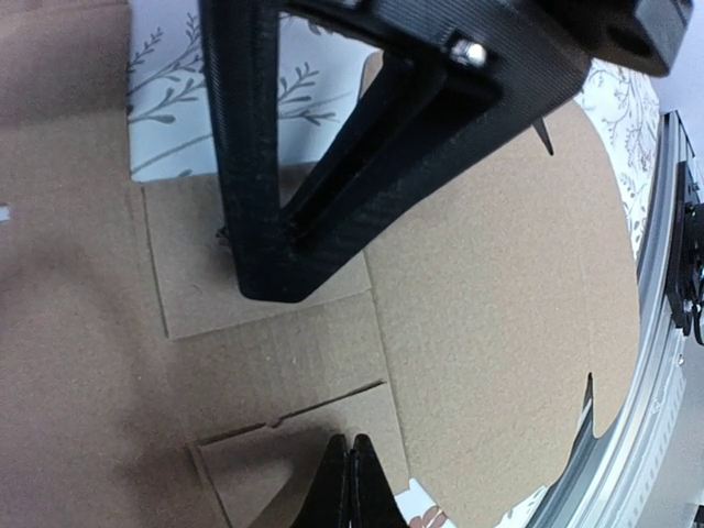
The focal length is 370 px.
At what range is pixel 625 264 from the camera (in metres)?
0.186

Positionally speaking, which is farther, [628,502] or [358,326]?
[628,502]

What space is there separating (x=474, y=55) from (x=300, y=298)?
63 mm

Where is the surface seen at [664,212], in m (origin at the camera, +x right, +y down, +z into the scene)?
(0.278, -0.040, 0.247)

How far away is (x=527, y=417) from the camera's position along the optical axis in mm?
133

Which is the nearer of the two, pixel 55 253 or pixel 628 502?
pixel 55 253

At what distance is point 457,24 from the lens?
4.5 centimetres

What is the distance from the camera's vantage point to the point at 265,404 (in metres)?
0.092

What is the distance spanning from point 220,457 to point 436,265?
0.087 m

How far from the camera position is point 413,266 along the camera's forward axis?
0.381ft

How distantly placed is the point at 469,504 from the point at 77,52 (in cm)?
20.2

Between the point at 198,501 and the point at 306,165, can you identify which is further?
the point at 306,165

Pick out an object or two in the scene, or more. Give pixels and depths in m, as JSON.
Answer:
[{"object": "metal rail", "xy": [656, 244], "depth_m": 0.226}, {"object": "paper box", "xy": [495, 275], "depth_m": 0.131}]

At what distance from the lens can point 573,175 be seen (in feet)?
0.550

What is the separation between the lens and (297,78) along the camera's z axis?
10.8 centimetres

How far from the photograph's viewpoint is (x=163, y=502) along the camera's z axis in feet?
0.247

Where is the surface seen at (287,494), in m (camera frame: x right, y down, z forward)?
(-0.017, 0.066, 0.090)

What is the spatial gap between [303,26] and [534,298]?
136 mm
